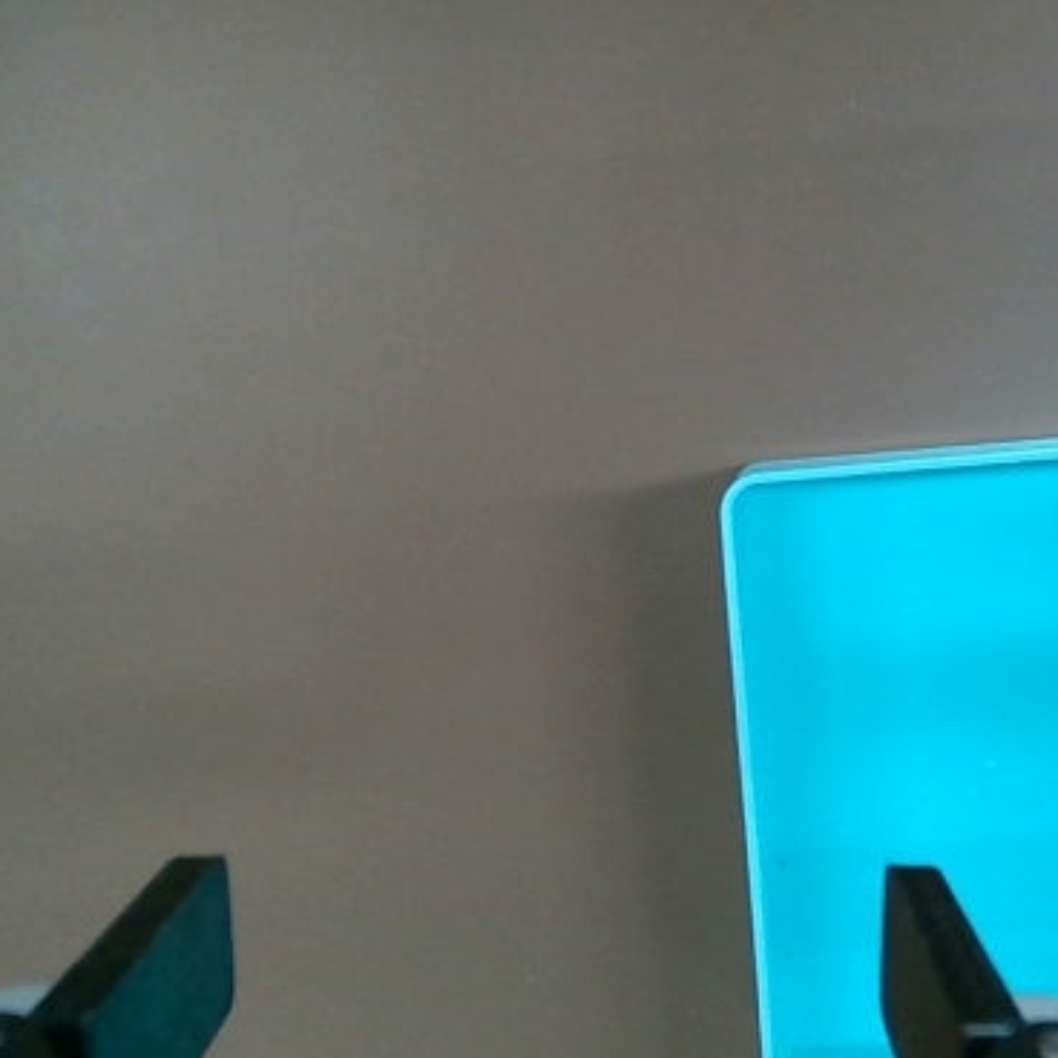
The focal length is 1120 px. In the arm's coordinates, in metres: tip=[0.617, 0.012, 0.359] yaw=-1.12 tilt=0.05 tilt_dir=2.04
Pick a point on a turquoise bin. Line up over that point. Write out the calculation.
Turquoise bin: pixel (1056, 668)
Going straight down, the gripper lands at: (647, 522)
Error right in the image ≈ 0.192 m
Error up in the image ≈ -0.072 m
Image right, in the arm's axes = (cos(yaw), sin(yaw)) = (cos(-1.12), sin(-1.12)) = (0.436, -0.900)
Image up, in the arm's axes = (-sin(yaw), cos(yaw)) = (0.900, 0.436)
Move = error right × image right + error up × image up = 0.192 × (0.436, -0.900) + (-0.072) × (0.900, 0.436) = (0.019, -0.204) m
Goal = tip + move = (0.617, 0.012) + (0.019, -0.204) = (0.636, -0.192) m
Length of the move = √(0.019² + (-0.204)²) = 0.205 m
Already lined up (within 0.02 m)? 0.205 ≥ 0.02, so no
